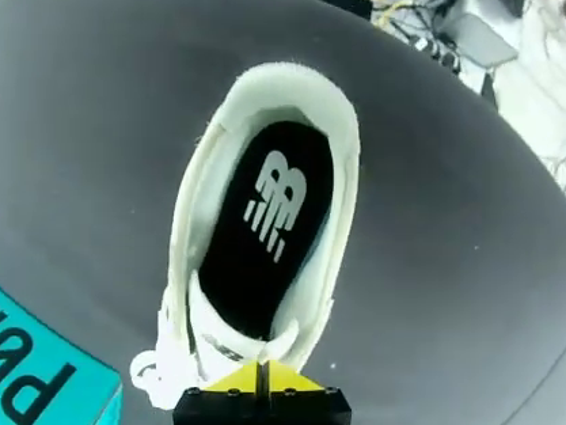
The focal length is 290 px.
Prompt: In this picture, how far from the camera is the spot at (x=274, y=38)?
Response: 18 cm.

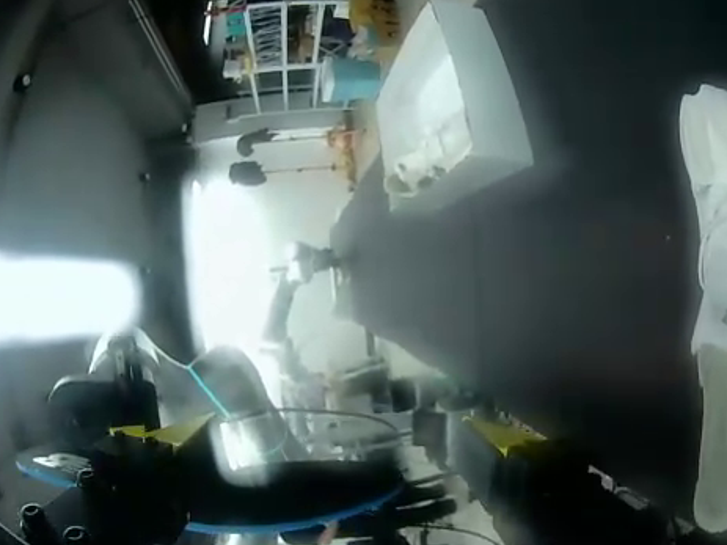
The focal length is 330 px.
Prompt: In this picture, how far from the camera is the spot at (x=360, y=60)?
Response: 305 cm.

